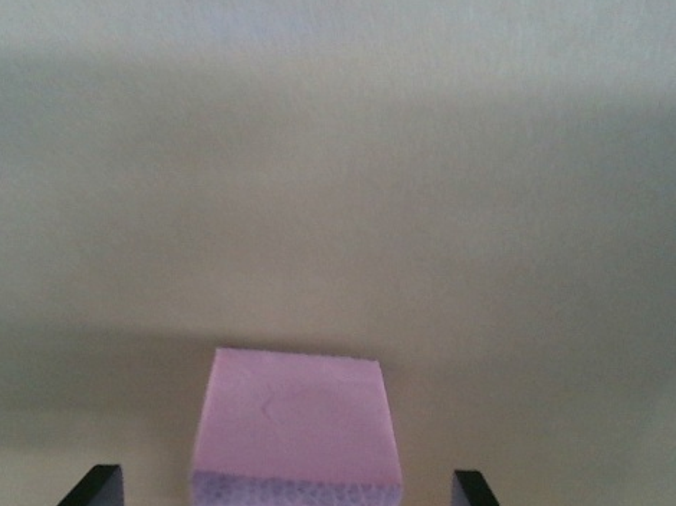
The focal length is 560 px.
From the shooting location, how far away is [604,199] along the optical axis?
18.5 cm

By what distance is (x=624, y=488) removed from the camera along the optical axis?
23.2 cm

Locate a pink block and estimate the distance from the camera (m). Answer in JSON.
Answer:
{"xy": [292, 427], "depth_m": 0.166}

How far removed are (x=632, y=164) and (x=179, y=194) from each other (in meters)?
0.14

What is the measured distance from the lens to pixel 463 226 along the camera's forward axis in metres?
0.19

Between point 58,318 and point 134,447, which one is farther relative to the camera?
point 134,447

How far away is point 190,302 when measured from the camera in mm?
192

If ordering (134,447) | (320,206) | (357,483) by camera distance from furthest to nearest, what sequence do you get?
(134,447) → (320,206) → (357,483)

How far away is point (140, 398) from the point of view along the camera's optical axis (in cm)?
20.6

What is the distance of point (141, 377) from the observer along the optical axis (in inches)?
7.98

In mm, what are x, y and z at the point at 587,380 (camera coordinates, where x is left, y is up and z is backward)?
(-95, -49, -211)

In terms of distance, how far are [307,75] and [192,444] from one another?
0.14 meters

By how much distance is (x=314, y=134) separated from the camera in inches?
6.83

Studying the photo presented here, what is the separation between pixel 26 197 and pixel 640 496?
267 mm

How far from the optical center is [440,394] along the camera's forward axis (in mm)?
211

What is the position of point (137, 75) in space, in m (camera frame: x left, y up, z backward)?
(0.059, 0.052, -0.165)

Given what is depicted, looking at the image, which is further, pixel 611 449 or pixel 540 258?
pixel 611 449
